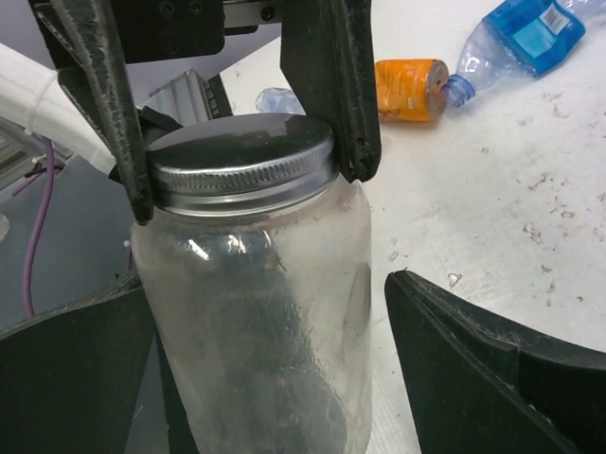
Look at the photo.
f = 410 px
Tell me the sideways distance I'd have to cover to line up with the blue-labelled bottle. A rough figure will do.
right: 26 centimeters
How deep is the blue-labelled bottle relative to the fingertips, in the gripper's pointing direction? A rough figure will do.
35 centimeters
